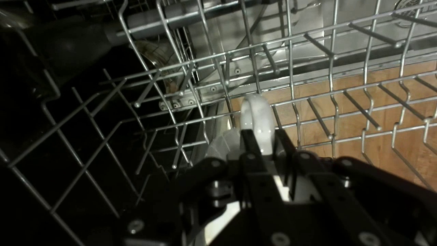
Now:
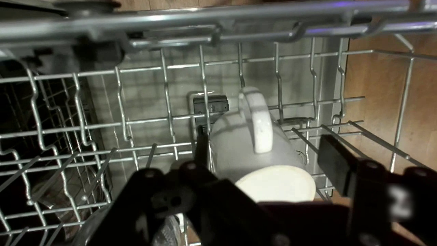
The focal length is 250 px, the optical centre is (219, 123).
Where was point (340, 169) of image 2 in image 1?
on the gripper
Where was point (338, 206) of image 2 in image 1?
on the gripper
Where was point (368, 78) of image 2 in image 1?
out of view
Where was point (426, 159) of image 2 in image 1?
out of view
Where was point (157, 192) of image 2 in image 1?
on the gripper
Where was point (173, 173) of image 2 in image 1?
on the gripper
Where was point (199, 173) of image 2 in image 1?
on the gripper
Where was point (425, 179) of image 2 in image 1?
on the gripper
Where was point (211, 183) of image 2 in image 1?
on the gripper
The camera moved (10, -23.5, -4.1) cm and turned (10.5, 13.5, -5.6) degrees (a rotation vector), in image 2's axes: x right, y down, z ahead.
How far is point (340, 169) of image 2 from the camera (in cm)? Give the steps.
In image 1: it moves with the camera, so can't triangulate
Estimated depth ≈ 15.1 cm
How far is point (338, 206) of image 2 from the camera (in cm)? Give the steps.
In image 1: it moves with the camera, so can't triangulate
Estimated depth ≈ 9.6 cm
